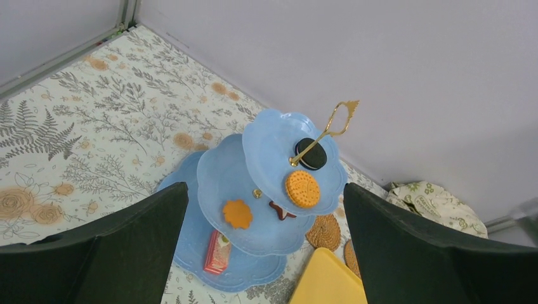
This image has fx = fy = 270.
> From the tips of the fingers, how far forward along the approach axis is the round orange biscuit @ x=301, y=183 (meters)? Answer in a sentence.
The along-axis distance from the fingertips to the round orange biscuit @ x=301, y=183 works out to 0.104 meters.
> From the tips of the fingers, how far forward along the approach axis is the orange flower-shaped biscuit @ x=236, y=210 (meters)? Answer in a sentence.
The along-axis distance from the fingertips to the orange flower-shaped biscuit @ x=236, y=210 works out to 0.100 meters.
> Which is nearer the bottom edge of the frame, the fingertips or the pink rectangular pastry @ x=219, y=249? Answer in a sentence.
The pink rectangular pastry @ x=219, y=249 is nearer the bottom of the frame than the fingertips.
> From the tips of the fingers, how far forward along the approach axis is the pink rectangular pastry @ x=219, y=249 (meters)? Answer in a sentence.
The along-axis distance from the fingertips to the pink rectangular pastry @ x=219, y=249 works out to 0.072 meters.
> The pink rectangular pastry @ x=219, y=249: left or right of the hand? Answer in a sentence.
For alignment with the pink rectangular pastry @ x=219, y=249, the direction of travel is left.
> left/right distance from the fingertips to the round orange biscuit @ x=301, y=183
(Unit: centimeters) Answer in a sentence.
The horizontal offset in the image from the tool tip to the round orange biscuit @ x=301, y=183 is 4.0 centimeters right.
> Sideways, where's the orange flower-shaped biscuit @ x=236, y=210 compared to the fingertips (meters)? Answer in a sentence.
Compared with the fingertips, the orange flower-shaped biscuit @ x=236, y=210 sits off to the side by 0.045 meters left.
